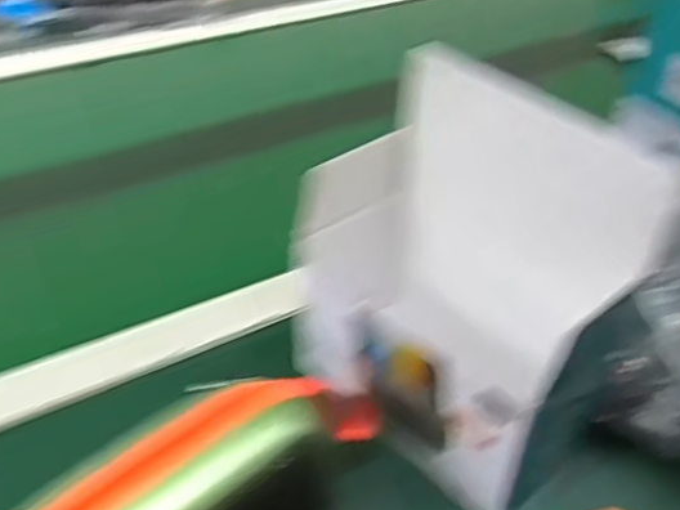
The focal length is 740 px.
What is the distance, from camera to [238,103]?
788 millimetres

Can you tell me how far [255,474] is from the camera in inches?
12.55

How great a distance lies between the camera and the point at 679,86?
530mm

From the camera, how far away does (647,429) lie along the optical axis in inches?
16.61

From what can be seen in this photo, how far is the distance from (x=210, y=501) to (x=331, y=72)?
0.554m

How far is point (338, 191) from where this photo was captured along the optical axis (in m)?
0.490

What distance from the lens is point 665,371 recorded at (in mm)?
418

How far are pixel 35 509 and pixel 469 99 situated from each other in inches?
11.36

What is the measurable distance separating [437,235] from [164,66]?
1.452 ft

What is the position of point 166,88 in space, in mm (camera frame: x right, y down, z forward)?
(-175, -169, 794)

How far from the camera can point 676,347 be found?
42.4 centimetres

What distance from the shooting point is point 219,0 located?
939 millimetres

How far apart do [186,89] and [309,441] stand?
1.776ft

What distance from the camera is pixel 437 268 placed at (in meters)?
0.474

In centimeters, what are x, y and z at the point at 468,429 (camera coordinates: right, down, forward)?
(6.8, 9.2, 37.6)

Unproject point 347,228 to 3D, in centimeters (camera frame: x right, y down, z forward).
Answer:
(0.6, -1.7, 49.8)
